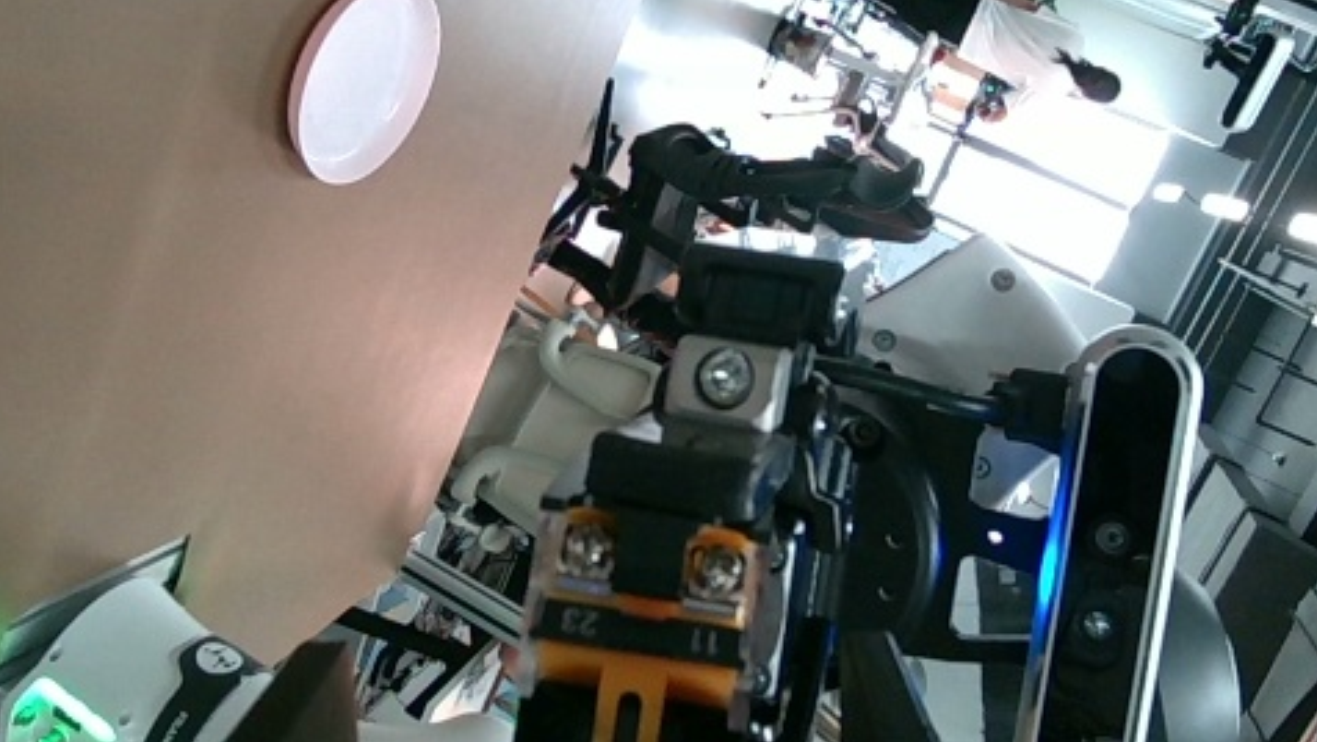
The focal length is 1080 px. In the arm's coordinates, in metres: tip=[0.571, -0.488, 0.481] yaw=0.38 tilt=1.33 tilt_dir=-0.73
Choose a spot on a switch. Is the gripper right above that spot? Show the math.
Switch: pixel (648, 663)
Where the gripper would land: (602, 675)
Gap right in the image: about 0.004 m
Gap up in the image: about 0.023 m
Image right, in the arm's axes = (cos(yaw), sin(yaw)) = (cos(0.38), sin(0.38)) = (0.929, 0.371)
Image up, in the arm's axes = (-sin(yaw), cos(yaw)) = (-0.371, 0.929)
Move = gap right * image right + gap up * image up = 0.004 * (0.929, 0.371) + 0.023 * (-0.371, 0.929) = (-0.005, 0.023) m
Target = tip + move = (0.571, -0.488) + (-0.005, 0.023) = (0.566, -0.465) m
Length of the move = sqrt((-0.005)^2 + 0.023^2) = 0.024 m
Lined up (within 0.02 m)? 0.024 >= 0.02, so no
